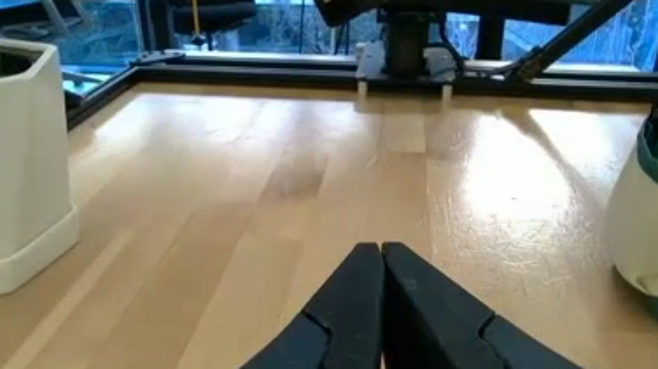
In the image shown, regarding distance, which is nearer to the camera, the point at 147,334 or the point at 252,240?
the point at 147,334

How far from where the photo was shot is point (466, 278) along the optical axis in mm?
386

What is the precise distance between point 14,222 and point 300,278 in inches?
7.35

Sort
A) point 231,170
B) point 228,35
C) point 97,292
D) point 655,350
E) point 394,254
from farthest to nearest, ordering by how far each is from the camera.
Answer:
point 228,35 > point 231,170 > point 97,292 > point 655,350 > point 394,254

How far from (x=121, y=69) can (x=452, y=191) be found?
19.64 inches

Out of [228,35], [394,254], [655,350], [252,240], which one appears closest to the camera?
[394,254]

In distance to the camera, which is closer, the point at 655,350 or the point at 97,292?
the point at 655,350

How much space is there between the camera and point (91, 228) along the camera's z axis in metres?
0.439

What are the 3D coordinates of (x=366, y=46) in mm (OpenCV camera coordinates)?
(54, -201, 820)

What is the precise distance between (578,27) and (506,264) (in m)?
0.412

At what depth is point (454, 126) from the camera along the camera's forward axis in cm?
63.6

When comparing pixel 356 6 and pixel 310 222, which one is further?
pixel 356 6

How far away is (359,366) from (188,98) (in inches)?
27.39

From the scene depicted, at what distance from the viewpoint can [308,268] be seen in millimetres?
395

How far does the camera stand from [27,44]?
39.7 cm

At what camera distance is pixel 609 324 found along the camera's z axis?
346 millimetres

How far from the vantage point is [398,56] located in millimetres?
729

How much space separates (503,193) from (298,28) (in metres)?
2.891

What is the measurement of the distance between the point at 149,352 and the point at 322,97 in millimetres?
460

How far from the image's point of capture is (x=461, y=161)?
0.554m

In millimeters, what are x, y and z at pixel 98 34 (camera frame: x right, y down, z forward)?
(-1355, -886, 3286)

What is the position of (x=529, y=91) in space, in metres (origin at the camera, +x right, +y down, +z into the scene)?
(0.256, -0.119, 0.723)

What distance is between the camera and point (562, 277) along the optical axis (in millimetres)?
389
